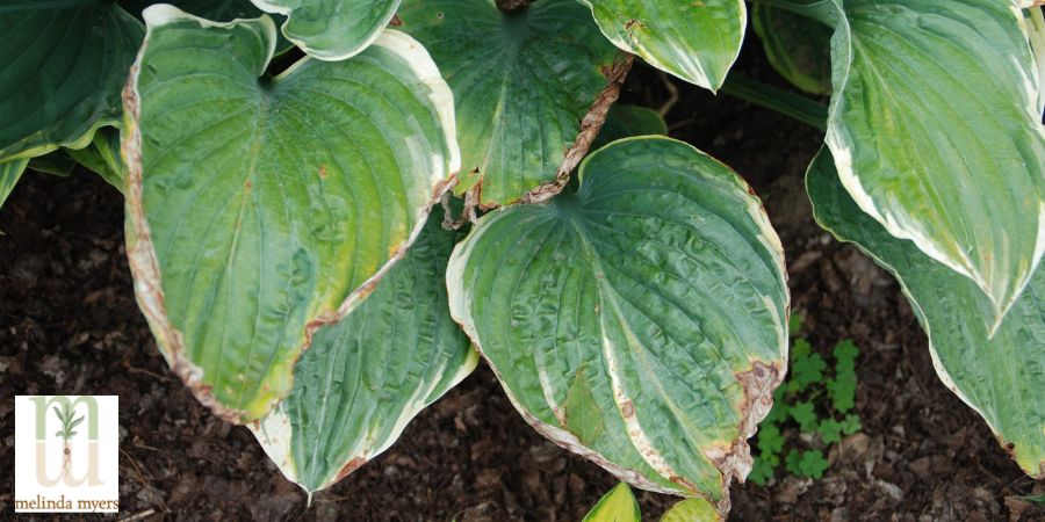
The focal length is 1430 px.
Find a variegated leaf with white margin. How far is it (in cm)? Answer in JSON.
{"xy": [269, 193], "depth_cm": 65.4}
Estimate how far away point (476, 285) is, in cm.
74.3
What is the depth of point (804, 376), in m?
0.970
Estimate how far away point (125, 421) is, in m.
0.907
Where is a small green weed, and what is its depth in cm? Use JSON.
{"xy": [808, 410], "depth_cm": 96.3}
